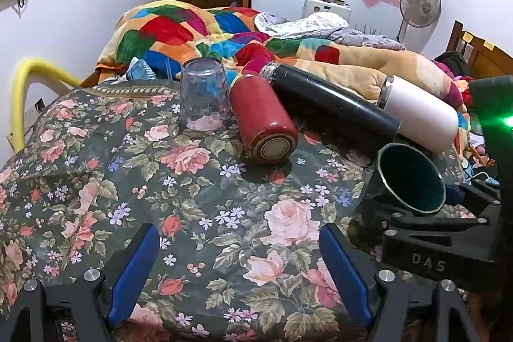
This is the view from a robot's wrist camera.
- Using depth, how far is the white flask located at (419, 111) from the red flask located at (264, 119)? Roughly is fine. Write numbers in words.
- Nine inches.
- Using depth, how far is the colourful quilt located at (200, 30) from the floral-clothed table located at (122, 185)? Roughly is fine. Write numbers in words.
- Twenty-eight inches.
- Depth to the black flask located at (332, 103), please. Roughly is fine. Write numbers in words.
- Eleven inches.
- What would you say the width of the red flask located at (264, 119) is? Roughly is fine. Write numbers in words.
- Two inches.
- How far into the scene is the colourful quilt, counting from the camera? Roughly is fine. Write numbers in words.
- Thirty inches.
